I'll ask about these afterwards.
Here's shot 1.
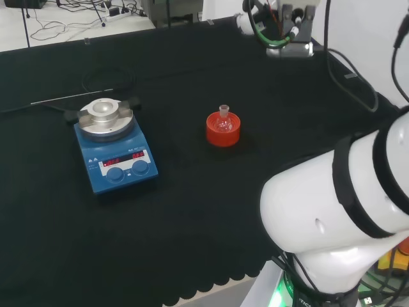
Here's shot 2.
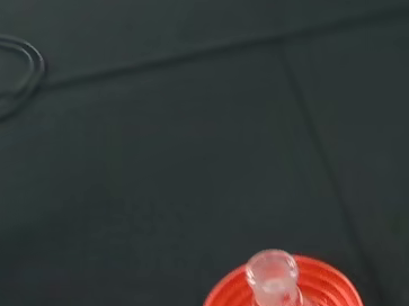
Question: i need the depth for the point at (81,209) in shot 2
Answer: That's 544 millimeters.

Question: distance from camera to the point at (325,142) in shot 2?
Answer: I'd estimate 549 millimeters.

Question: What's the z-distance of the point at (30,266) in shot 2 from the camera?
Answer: 511 millimeters.

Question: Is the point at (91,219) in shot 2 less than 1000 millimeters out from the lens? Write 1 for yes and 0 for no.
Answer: 1

